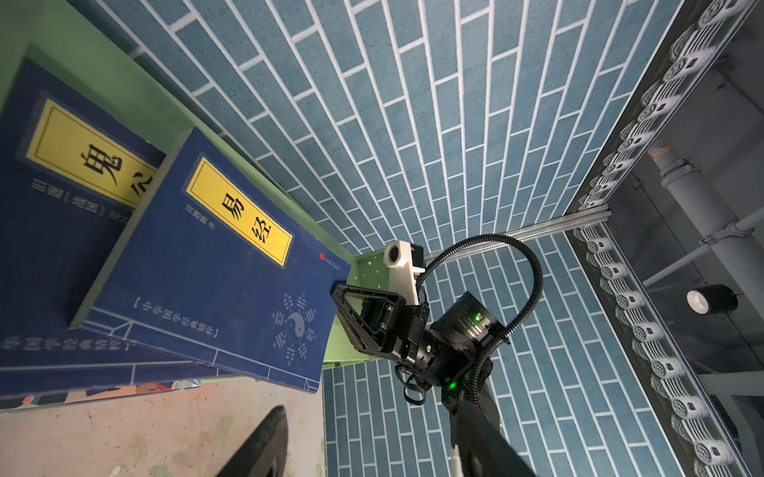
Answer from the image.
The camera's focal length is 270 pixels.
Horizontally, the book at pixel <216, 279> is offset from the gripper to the left.
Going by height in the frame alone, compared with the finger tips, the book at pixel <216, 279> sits higher.
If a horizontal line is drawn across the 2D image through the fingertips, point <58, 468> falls below it.
